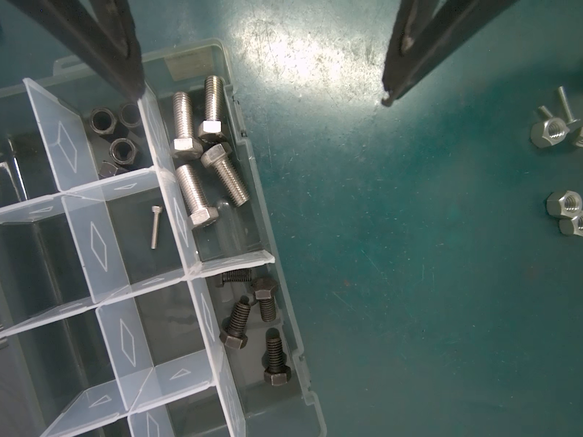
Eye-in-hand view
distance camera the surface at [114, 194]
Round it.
8 in.
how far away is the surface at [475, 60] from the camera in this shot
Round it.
That's 11 in.
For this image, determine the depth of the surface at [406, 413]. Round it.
It's roughly 10 in from the lens.
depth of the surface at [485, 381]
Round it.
It's 11 in away.
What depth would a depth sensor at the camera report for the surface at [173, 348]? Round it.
About 8 in from the camera.
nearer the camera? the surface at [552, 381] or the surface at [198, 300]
Pretty sure it's the surface at [198, 300].
